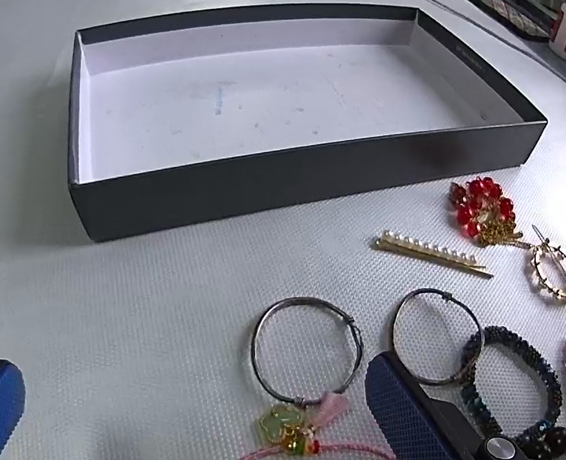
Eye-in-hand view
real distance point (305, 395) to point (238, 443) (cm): 3.3
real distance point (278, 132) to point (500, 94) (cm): 17.9
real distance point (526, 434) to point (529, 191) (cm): 17.0
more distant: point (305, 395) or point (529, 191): point (529, 191)
